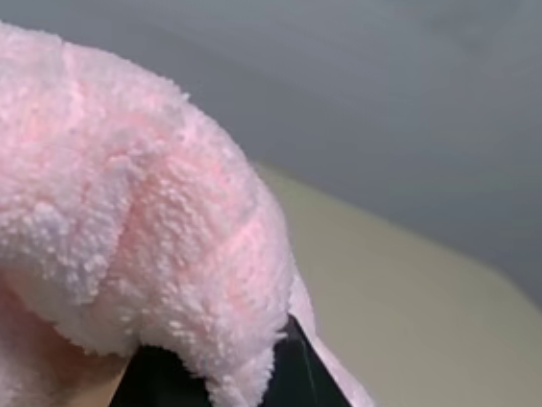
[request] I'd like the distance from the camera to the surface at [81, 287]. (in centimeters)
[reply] 8.9 cm
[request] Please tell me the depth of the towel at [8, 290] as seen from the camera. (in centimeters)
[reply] 9.3 cm
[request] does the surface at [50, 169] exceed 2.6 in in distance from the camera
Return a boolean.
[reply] True
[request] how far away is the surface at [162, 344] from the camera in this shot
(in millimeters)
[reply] 90 mm
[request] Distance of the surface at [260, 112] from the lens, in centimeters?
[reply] 145.0 cm
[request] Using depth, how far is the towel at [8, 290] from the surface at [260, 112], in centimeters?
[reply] 136.9 cm
